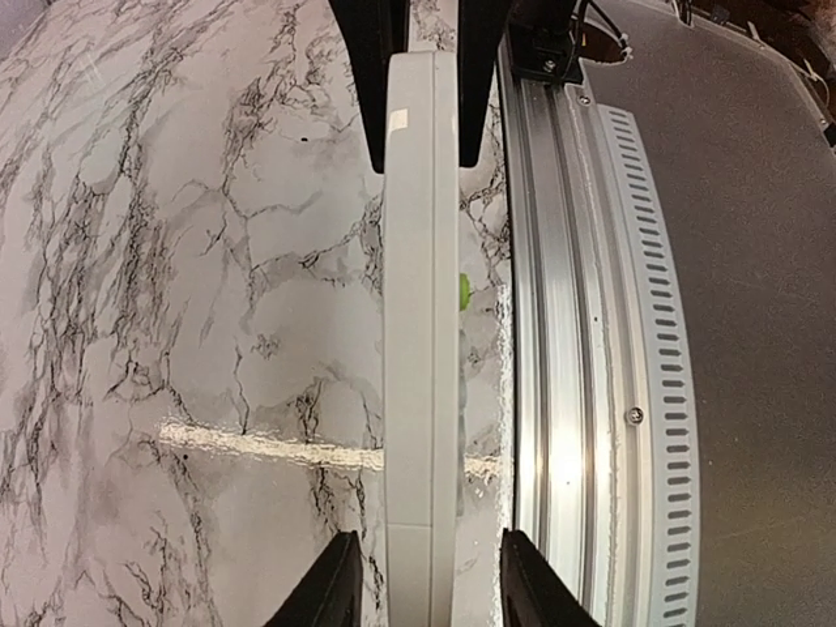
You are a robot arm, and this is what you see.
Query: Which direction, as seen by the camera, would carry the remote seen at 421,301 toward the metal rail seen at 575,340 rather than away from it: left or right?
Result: Right
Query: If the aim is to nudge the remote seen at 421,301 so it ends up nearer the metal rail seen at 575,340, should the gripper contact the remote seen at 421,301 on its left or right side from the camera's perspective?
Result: Left
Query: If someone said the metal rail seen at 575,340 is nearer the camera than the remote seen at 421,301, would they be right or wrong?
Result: Wrong
